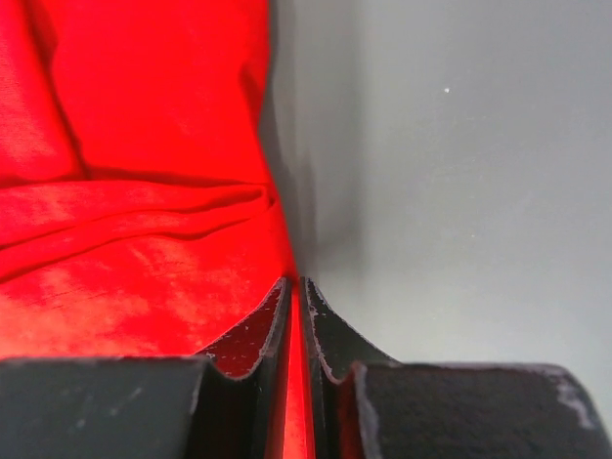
3D distance between the spot at pixel x=517, y=239 and the spot at pixel x=435, y=248 (meters) ... 0.03
straight-line distance the spot at pixel x=380, y=97 to the spot at pixel x=233, y=239 (meters) ... 0.07
greater camera distance (the spot at pixel x=233, y=239, the spot at pixel x=454, y=98) ... spot at pixel x=233, y=239
the spot at pixel x=240, y=134 depth value (meters) ... 0.13
range the spot at pixel x=454, y=98 to the spot at pixel x=240, y=134 (meters) ... 0.07
estimated depth of the spot at pixel x=517, y=239 (meters) ... 0.14
sensor-to-spot at pixel x=380, y=97 distance (meters) ... 0.13
lens-to-spot at pixel x=435, y=248 distance (meters) ... 0.15
